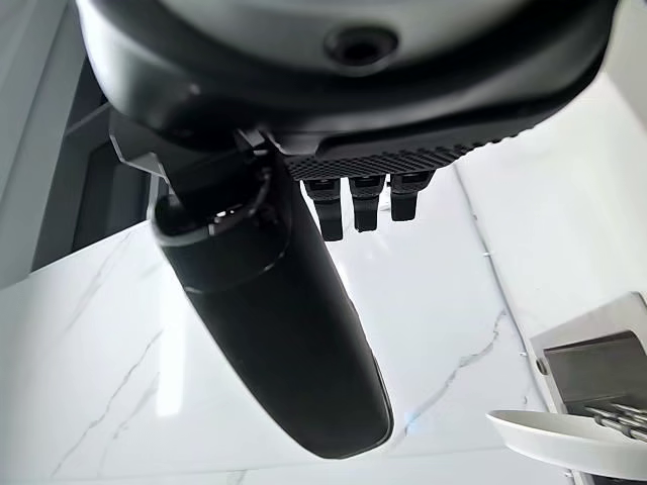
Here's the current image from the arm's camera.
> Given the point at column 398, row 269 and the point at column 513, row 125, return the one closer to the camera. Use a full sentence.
Of the point at column 513, row 125 and the point at column 398, row 269, the one nearer the lens is the point at column 513, row 125.
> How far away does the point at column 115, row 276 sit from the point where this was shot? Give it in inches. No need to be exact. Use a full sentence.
From the lens, the point at column 115, row 276 is about 42 inches away.
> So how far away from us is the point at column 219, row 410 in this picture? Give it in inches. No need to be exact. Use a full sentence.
The point at column 219, row 410 has a depth from the camera of 29 inches.
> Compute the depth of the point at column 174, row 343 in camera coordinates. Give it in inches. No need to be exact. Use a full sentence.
The photo places the point at column 174, row 343 at a depth of 33 inches.
